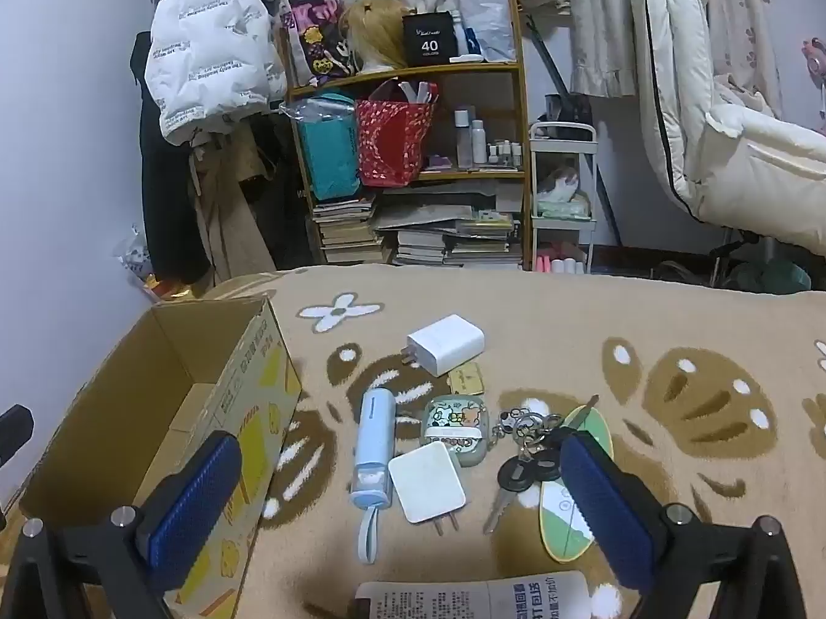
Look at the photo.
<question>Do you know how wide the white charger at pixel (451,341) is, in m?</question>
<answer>0.072 metres</answer>
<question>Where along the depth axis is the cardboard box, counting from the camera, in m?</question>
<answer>0.372 metres</answer>
